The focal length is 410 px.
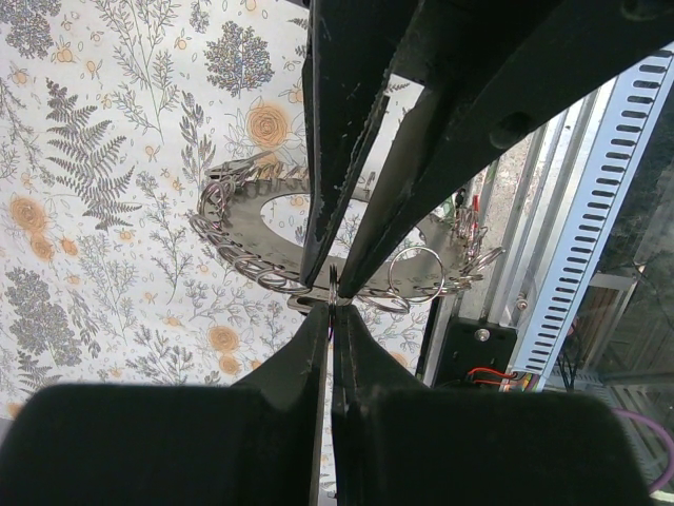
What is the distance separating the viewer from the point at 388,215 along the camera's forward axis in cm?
11.2

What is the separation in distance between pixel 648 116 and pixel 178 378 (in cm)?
57.6

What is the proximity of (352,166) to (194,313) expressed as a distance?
16.97 inches

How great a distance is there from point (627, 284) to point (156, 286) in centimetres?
92.0

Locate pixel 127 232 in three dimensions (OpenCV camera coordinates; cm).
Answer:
(-23.5, -2.9, 45.3)

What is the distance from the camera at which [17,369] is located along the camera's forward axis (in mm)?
588

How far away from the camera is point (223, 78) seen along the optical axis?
1.195ft

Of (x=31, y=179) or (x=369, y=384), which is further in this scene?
(x=31, y=179)

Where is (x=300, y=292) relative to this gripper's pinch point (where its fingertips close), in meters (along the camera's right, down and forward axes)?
(-0.011, -0.005, 0.010)

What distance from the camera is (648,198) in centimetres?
76.6

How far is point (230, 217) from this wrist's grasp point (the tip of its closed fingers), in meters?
0.06

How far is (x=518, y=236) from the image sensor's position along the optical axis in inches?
15.02

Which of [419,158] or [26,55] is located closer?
[419,158]

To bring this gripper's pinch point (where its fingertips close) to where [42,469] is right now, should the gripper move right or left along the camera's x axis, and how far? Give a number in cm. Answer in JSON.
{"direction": "left", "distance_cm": 1.8}

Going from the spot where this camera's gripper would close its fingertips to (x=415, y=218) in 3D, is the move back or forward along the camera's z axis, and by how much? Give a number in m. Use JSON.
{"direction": "back", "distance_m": 0.039}

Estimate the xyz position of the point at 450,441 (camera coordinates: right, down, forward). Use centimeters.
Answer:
(0.8, 1.4, 3.1)

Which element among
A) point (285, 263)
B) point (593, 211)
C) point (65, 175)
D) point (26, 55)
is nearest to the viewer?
point (285, 263)

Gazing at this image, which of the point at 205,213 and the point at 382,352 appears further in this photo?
the point at 205,213

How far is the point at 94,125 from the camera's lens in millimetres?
405

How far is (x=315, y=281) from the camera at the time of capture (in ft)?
0.51

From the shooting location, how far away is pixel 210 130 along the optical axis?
387 millimetres

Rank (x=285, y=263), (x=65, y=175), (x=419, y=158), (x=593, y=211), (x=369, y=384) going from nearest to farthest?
(x=369, y=384)
(x=419, y=158)
(x=285, y=263)
(x=593, y=211)
(x=65, y=175)

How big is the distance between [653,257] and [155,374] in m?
0.95

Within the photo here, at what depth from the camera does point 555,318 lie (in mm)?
412

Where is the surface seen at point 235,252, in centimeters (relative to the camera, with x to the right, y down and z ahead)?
(-4.2, -0.2, 16.4)

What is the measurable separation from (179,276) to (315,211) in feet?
1.29

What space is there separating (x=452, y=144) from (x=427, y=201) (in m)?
0.02
